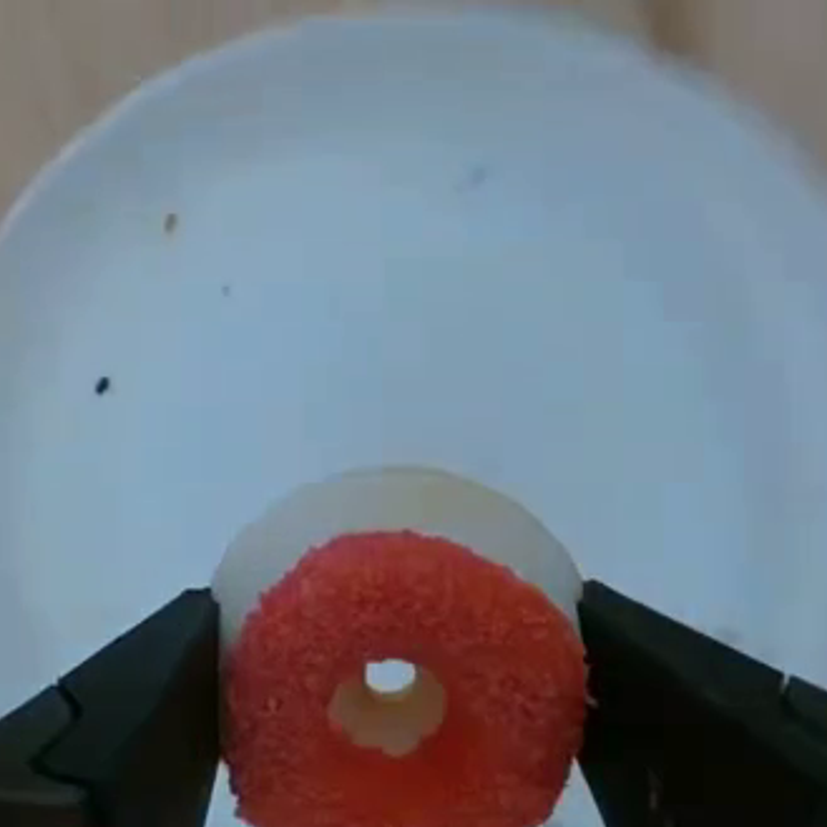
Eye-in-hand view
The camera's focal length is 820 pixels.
range to the round white plate near [126, 378] from gripper tips (millimeters)	94
